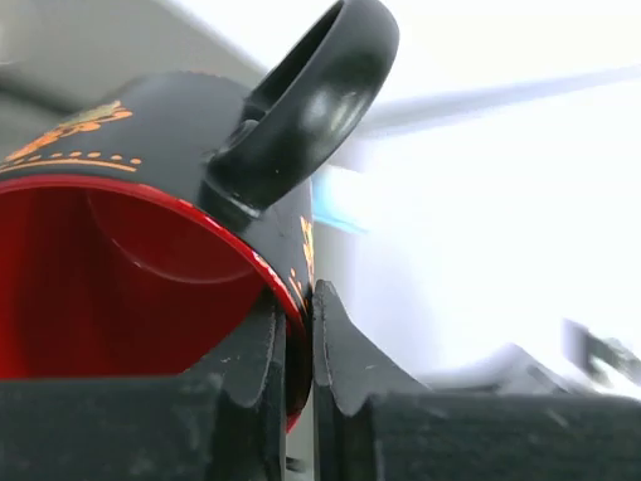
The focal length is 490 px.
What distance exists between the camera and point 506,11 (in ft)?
2.488

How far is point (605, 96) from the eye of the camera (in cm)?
84.8

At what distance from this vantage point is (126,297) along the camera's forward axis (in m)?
0.191

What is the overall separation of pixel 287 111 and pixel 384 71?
0.024 m

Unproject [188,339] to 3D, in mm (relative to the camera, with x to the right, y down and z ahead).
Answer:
(-51, 38, 189)

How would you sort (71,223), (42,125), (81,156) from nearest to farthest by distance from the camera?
1. (81,156)
2. (71,223)
3. (42,125)

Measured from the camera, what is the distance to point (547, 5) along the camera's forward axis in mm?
744

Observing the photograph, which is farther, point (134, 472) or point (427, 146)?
point (427, 146)

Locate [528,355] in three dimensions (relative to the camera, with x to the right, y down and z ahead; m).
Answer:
(0.201, 0.111, 0.486)

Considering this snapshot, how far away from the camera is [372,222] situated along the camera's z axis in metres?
1.057

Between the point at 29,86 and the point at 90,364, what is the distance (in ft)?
1.520

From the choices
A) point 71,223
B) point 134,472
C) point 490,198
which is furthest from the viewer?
point 490,198

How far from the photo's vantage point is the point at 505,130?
3.061 ft

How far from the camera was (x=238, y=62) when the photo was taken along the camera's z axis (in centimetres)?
82.7

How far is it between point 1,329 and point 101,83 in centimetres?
52.1

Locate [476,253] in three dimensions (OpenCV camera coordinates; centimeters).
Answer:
(28.9, 2.4, 92.8)

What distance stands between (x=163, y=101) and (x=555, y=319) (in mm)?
845

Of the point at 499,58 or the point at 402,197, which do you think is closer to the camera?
the point at 499,58

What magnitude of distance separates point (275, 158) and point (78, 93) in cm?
55.8

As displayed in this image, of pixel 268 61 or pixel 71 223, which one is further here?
pixel 268 61

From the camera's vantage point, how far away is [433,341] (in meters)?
0.946

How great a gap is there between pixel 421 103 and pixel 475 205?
25.4cm

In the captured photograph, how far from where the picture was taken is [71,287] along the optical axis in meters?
0.177
